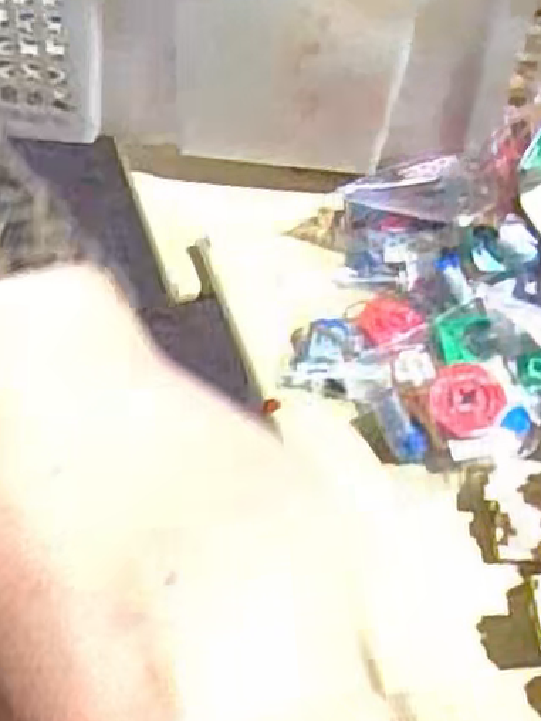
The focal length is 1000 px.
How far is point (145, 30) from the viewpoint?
51.2 centimetres

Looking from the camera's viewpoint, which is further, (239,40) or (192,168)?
(192,168)

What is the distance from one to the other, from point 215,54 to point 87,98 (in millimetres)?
83

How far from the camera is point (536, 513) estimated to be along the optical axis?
0.42 m

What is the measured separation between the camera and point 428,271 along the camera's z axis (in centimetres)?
49.4

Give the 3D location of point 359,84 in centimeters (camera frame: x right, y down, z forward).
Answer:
(4.8, -14.7, 52.0)

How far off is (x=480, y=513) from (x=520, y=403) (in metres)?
0.05

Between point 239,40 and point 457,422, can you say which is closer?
point 457,422

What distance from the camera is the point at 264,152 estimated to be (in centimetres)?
57.2

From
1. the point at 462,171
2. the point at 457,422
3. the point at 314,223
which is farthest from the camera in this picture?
the point at 314,223

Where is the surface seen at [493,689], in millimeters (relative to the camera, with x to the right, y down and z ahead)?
(82, 119, 388)

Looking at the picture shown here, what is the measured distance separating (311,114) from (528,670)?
0.991ft

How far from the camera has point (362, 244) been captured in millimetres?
524

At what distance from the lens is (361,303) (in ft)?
1.65

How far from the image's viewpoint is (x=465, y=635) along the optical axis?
400 millimetres

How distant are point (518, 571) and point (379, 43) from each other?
0.855ft

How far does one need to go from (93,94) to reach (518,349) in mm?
276

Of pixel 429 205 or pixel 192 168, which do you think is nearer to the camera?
pixel 429 205

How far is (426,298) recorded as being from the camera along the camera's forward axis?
0.49 m

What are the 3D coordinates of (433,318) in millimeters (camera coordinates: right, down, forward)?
(76, -20, 470)

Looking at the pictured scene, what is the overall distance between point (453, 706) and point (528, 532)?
0.07 metres

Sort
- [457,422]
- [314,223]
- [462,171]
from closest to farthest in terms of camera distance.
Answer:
[457,422] → [462,171] → [314,223]

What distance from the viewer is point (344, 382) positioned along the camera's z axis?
18.23 inches
